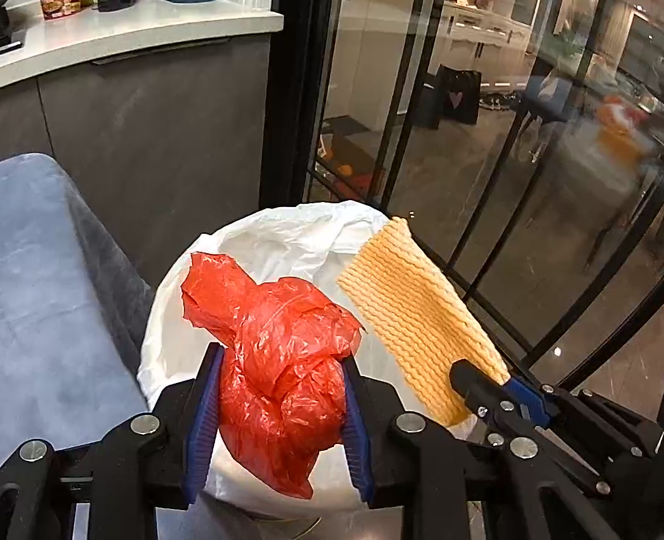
What's the spatial distance between the white-lined trash bin @ <306, 233> and the kitchen counter @ <75, 46>? -> 0.55 meters
What's the spatial distance between pixel <150, 273> and the crumpled red plastic bag @ <281, 370>? -> 1.01 meters
What's the spatial distance between the sleeve @ <418, 320> and the blue-grey table @ <13, 295>? -> 0.30 meters
What's the spatial distance between pixel <74, 491> and pixel <63, 333>? -> 0.21 meters
What's the spatial distance between pixel <257, 91> and pixel <135, 486>? -> 0.90 meters
What's the spatial distance between pixel <126, 355> and pixel <138, 449>? -> 0.21 meters
From the camera's point of view, is pixel <74, 491> or the blue-grey table @ <13, 295> farther away? -> the blue-grey table @ <13, 295>
What's the distance from my viewpoint to the kitchen counter @ <75, 46>? -> 0.47 meters
